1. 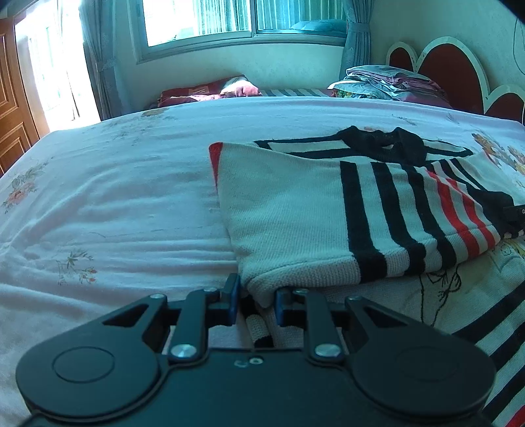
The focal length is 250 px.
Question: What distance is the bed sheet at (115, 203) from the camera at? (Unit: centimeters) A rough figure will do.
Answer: approximately 23cm

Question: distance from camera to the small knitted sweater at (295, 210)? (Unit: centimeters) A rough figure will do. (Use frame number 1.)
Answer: approximately 18cm

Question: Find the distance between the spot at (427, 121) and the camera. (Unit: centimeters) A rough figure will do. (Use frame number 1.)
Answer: approximately 42cm

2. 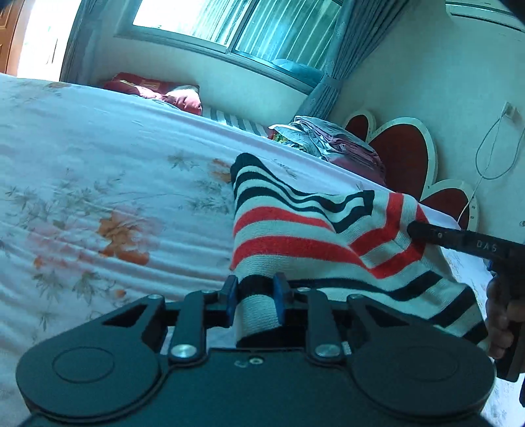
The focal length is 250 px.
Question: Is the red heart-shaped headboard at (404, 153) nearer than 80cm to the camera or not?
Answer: nope

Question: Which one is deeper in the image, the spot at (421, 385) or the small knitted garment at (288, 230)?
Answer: the small knitted garment at (288, 230)

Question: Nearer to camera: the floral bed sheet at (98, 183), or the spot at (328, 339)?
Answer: the spot at (328, 339)

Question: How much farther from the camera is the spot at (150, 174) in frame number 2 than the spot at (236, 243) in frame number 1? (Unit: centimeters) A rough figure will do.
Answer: 10cm

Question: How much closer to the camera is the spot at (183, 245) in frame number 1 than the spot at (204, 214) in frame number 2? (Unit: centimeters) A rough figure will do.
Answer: 6cm

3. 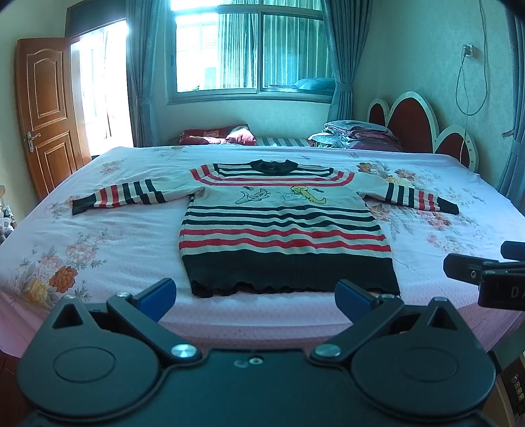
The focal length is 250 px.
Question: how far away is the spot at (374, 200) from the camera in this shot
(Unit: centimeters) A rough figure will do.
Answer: approximately 63cm

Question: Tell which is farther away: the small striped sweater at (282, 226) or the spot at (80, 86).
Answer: the spot at (80, 86)

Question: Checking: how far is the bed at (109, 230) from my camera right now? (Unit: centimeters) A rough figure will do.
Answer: approximately 48cm

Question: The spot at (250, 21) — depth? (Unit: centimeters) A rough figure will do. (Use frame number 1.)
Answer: approximately 137cm

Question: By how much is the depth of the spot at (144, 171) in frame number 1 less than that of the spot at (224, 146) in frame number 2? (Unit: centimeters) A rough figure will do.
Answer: 13cm

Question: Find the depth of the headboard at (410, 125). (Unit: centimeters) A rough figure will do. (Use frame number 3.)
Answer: approximately 154cm

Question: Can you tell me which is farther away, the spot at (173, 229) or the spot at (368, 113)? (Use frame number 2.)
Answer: the spot at (368, 113)

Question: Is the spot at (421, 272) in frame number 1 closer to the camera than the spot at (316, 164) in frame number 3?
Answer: yep

